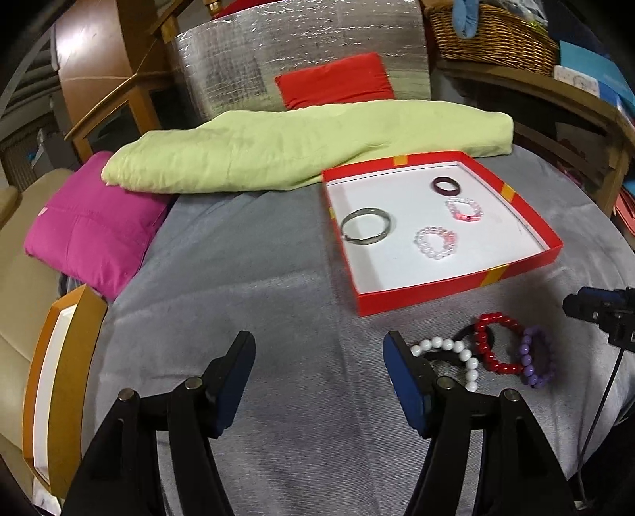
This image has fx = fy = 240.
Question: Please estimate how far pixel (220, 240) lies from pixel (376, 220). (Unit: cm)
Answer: 22.6 centimeters.

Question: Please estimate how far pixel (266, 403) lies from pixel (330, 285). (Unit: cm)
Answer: 13.2 centimeters.

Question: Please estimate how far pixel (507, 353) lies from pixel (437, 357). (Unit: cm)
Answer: 7.1 centimeters.

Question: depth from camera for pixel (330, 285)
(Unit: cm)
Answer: 25.1 centimeters.

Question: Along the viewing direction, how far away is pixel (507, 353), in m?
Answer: 0.153 meters.

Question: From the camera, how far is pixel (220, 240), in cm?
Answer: 34.6 centimeters.

